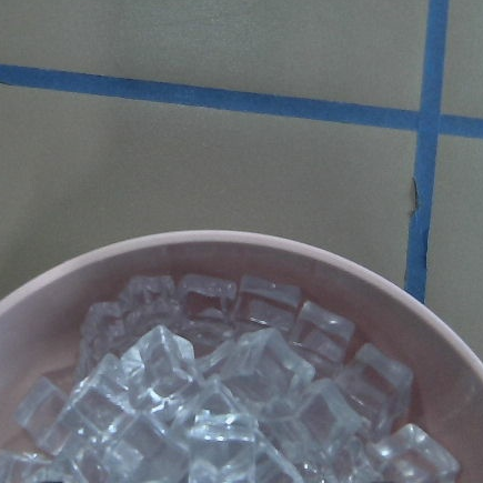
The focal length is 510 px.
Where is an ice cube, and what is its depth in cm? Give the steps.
Position in the image: (374, 382)
Edges: (345, 367), (402, 416)
Size in the image = √((402 − 345)² + (416 − 367)²) = 75 px
Physical size ≈ 2.7 cm
Depth = focal length × physical size ÷ size in the image = 510 × 2.7 ÷ 75 = 18.4 cm
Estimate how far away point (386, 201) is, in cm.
25.0
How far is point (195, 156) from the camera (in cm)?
25.2
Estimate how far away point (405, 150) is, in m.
0.252
